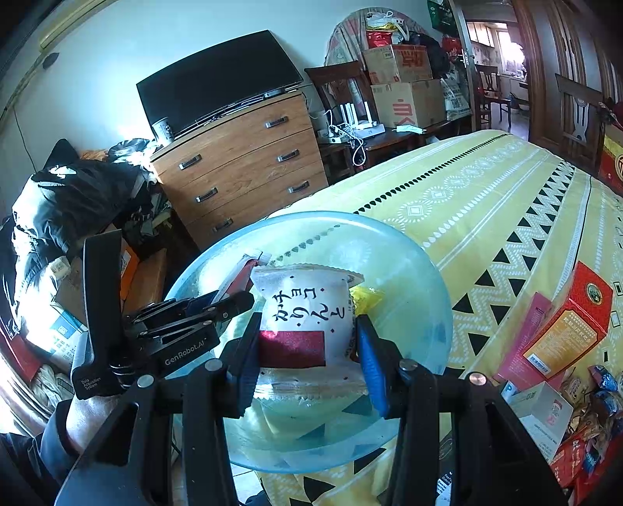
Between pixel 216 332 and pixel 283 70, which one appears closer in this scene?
pixel 216 332

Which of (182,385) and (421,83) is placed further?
(421,83)

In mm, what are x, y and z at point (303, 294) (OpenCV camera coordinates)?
(-4, 17, 115)

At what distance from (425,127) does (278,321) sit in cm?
159.5

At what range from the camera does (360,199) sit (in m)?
0.570

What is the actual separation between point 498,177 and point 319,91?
3.944ft

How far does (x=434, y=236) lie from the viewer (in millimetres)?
429

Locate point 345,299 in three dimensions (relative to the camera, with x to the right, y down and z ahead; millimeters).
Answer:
(17, 20, 117)

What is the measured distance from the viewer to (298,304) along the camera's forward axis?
0.112 m

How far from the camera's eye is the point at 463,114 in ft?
4.342

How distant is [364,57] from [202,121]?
116.3 cm

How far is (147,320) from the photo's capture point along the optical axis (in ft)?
0.559

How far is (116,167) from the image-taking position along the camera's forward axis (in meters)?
0.769

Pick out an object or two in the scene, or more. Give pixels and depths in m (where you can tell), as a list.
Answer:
- small yellow packet (366, 298): 0.331 m
- red label (293, 350): 0.102 m
- pink box (522, 343)
- orange box (569, 323)
- wooden dresser (241, 167): 1.008 m

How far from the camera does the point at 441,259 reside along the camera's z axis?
15.24 inches

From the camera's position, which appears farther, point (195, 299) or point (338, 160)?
point (338, 160)

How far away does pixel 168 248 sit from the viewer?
1.002 m

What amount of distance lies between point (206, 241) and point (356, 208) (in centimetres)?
85.1
